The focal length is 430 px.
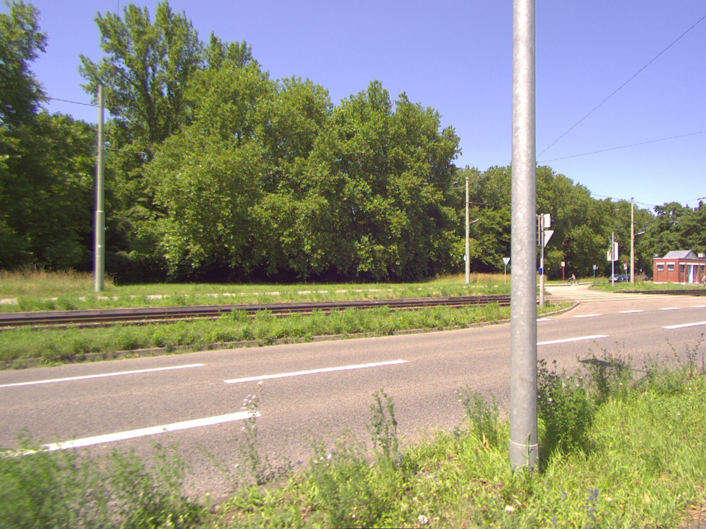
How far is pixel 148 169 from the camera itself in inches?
1708

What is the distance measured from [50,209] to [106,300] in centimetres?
2077

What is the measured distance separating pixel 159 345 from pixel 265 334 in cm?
219

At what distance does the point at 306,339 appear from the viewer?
10.1 m

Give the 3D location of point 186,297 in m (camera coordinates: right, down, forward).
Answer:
(-6.62, 1.28, 17.88)

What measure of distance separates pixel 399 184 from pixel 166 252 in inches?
895

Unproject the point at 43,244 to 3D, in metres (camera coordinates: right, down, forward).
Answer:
(-26.37, -1.62, 38.97)

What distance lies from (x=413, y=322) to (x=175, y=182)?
32.1m

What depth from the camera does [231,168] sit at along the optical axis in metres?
36.3

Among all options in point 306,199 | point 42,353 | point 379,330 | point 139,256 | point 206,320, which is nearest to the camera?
point 42,353

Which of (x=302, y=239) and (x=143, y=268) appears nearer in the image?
(x=302, y=239)

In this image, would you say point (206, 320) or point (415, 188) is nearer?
point (206, 320)

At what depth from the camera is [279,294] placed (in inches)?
781

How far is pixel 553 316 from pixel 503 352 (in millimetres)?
7091

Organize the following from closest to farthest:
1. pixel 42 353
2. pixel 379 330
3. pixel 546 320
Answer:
pixel 42 353 → pixel 379 330 → pixel 546 320

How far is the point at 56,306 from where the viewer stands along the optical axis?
15.3 m

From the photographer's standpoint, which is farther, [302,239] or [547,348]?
[302,239]

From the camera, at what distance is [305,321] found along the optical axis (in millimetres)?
10859

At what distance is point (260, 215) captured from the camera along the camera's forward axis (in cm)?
3684

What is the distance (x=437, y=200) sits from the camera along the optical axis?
191ft

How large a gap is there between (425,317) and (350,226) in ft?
114

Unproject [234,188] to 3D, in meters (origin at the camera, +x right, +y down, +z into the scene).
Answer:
(-9.71, -6.09, 36.67)

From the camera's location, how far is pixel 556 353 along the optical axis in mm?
7709
